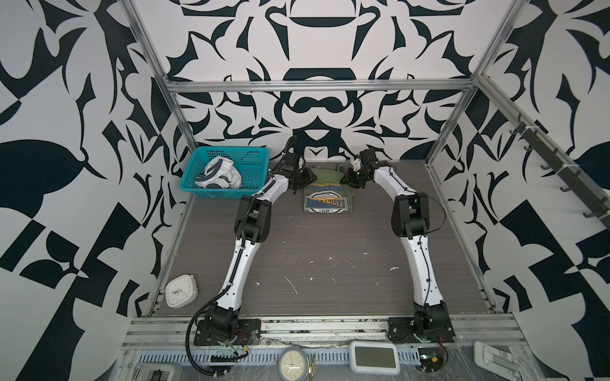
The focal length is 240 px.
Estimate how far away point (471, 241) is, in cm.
96.7
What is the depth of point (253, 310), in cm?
80.2
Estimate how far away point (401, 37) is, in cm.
83.7
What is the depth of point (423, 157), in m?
1.280
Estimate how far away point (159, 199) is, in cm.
93.7
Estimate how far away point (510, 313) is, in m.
0.793
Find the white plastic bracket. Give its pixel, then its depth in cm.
(488, 358), 68.8 cm
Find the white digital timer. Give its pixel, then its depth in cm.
(365, 357), 67.3 cm
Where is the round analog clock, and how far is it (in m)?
(293, 361), 0.669 m
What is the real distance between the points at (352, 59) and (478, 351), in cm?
103.2
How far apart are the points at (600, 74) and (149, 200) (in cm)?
133.2
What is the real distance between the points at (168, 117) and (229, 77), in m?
0.309
